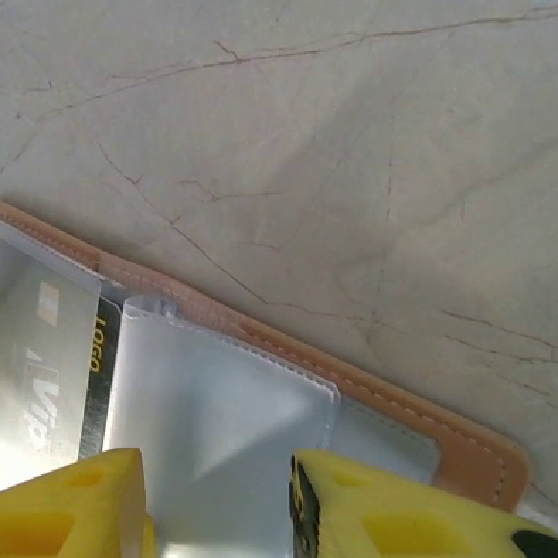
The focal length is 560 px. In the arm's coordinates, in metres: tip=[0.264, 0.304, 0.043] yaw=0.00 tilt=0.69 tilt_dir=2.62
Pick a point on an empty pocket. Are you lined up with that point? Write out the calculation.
Empty pocket: at (214, 408)
Where the gripper would land, going straight down: (293, 423)
Offset right in the image: about -0.019 m
Offset up in the image: about -0.001 m
Image right, in the arm's axes = (cos(yaw), sin(yaw)) = (cos(0.00), sin(0.00)) = (1.000, 0.000)
Image up, in the arm's axes = (-sin(yaw), cos(yaw)) = (0.000, 1.000)
Move = offset right * image right + offset up * image up = -0.019 * (1.000, 0.000) + (-0.001) * (0.000, 1.000) = (-0.019, -0.001) m
Target = tip + move = (0.264, 0.304) + (-0.019, -0.001) = (0.245, 0.303) m
Length of the move = sqrt((-0.019)^2 + (-0.001)^2) = 0.019 m
Lined up (within 0.02 m)? 0.019 < 0.02, so yes
